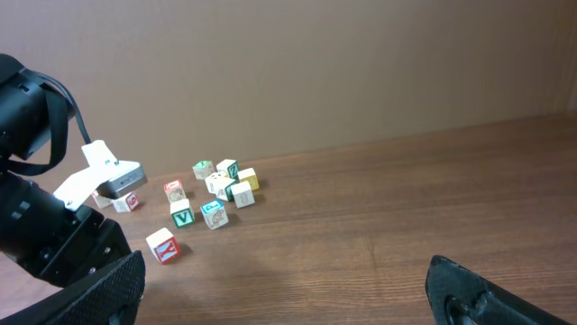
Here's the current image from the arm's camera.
Could you work out how far sideways the hand must move to line up with the pale wooden cube located at (x=160, y=240)? (Unit: centimeters) Positive means left.

16.5

Approach-axis distance from fingertips to the pale wooden cube located at (x=160, y=240), please. (Unit: centimeters)

23.2

Which side of the fingers is the blue-edged cube located at (x=181, y=210) on, and how far over? (Unit: centimeters) Use signs: + is left.

16.3

Range to the blue-edged cube located at (x=181, y=210)? (Unit: centimeters)

45.3

